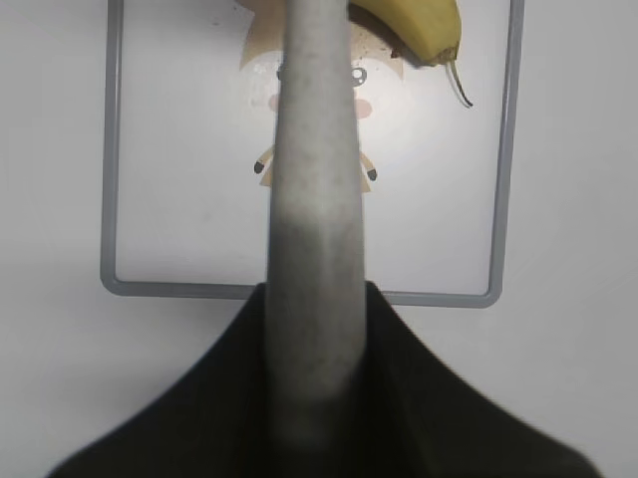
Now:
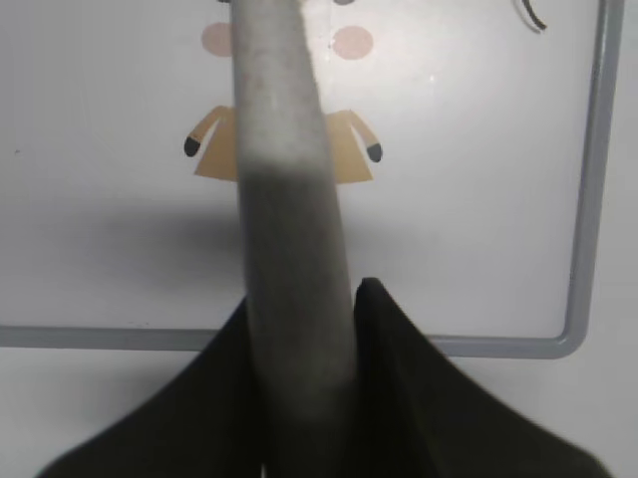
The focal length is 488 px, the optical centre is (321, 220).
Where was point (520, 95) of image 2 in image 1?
[458, 143]
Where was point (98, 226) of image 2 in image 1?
[194, 216]
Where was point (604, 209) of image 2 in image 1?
[509, 214]
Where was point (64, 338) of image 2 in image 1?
[164, 291]
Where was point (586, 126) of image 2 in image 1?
[497, 163]
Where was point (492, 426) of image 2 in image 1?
on the gripper
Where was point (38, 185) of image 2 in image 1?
[157, 189]
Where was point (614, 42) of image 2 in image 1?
[512, 115]
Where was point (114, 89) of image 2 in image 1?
[212, 130]
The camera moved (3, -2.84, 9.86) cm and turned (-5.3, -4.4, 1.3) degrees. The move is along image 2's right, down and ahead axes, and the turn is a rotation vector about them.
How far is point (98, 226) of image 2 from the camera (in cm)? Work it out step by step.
Match in image 1: (194, 216)
Lens distortion: small
With the camera's turn undone = (194, 216) rotated by (5.3, 4.4, -1.3) degrees = (232, 174)
Parallax in x = 232 − 98 = 134 px
Pixels from centre = 232 − 321 = -89 px
Depth = (focal length × move right − pixels from centre × move ahead) / parallax = (488 × 3 − (-89) × 9.86) / 134 = (1464 − (-877.54)) / 134 = 2341.54 / 134 = 17.5 cm
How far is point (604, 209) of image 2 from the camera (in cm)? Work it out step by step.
Match in image 1: (509, 214)
Lens distortion: small
With the camera's turn undone = (509, 214) rotated by (5.3, 4.4, -1.3) degrees = (554, 163)
Parallax in x = 554 − 604 = -50 px
Pixels from centre = 554 − 321 = 233 px
Depth = (focal length × move right − pixels from centre × move ahead) / parallax = (488 × 3 − 233 × 9.86) / (-50) = (1464 − 2297.38) / (-50) = -833.38 / (-50) = 16.7 cm
